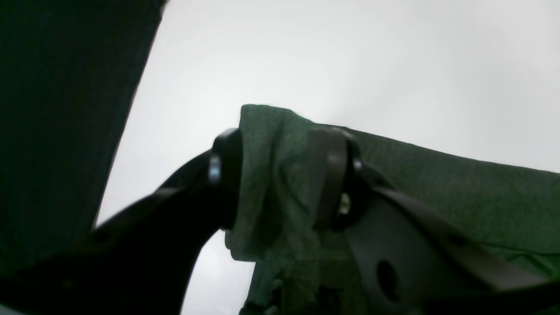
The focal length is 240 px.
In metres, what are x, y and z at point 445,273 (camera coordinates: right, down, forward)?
(0.037, 0.026, 0.054)

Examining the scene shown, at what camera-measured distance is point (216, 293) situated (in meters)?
0.166

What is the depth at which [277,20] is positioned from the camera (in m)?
0.190

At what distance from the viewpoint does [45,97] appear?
179 mm

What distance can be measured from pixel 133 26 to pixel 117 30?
0.042 ft

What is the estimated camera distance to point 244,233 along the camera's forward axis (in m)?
0.165

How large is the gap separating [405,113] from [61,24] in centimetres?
28.1

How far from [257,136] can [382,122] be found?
0.095 meters

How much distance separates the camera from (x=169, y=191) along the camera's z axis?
76 mm

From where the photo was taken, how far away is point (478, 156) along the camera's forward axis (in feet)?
0.585

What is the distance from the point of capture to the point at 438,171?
0.173 metres

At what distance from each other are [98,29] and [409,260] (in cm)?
25.5

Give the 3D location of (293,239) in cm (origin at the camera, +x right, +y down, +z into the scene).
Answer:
(0.6, 5.6, 16.6)

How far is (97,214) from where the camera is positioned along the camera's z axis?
0.170 m

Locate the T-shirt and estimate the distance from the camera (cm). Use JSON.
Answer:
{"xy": [459, 197], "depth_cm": 17.1}
